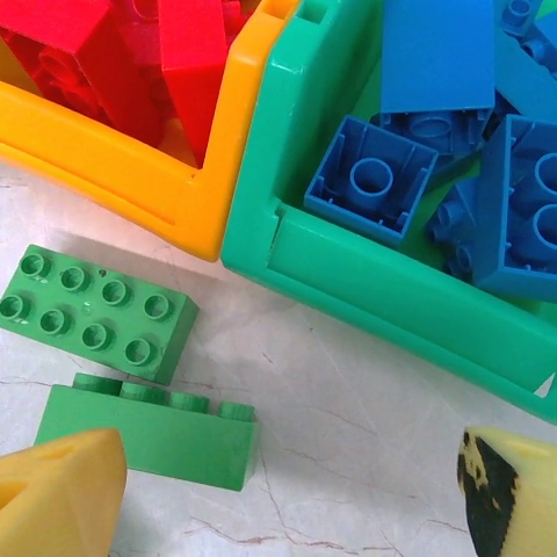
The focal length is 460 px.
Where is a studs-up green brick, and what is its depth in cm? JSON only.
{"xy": [93, 311], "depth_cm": 15.7}
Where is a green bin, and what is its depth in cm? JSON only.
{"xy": [405, 302], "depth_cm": 13.3}
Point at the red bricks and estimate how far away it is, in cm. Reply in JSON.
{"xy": [139, 59], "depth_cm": 16.5}
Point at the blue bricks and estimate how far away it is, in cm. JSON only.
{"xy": [550, 209], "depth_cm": 12.2}
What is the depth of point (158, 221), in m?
0.148
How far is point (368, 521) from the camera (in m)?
0.153
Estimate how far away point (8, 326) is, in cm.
15.6
